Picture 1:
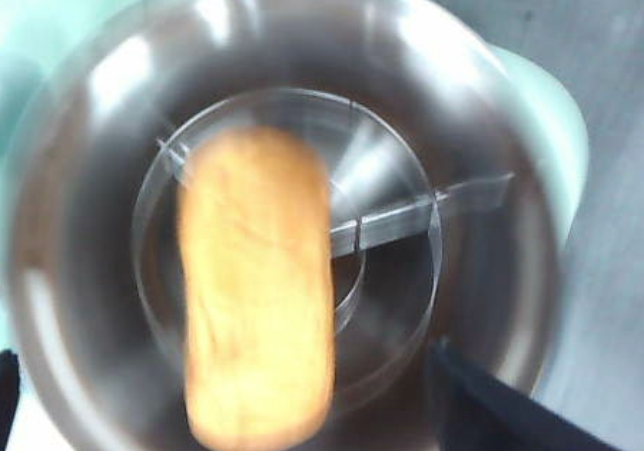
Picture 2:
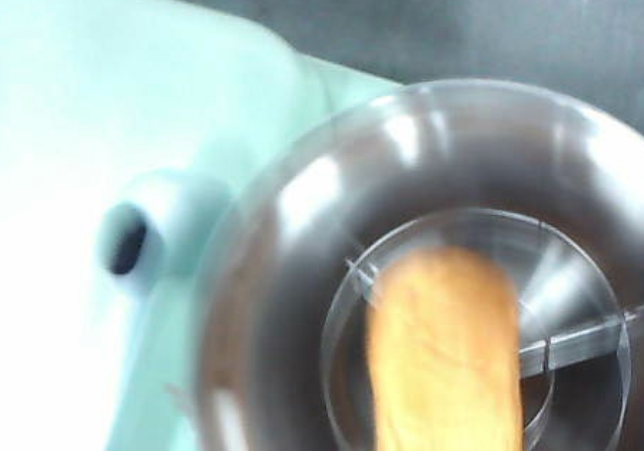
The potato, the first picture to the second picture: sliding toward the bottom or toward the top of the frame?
toward the bottom
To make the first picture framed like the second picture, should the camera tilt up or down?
up
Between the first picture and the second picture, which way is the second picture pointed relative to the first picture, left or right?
left
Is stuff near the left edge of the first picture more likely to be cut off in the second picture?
no
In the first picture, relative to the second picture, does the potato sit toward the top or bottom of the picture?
top
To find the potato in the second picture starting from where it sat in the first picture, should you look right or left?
right
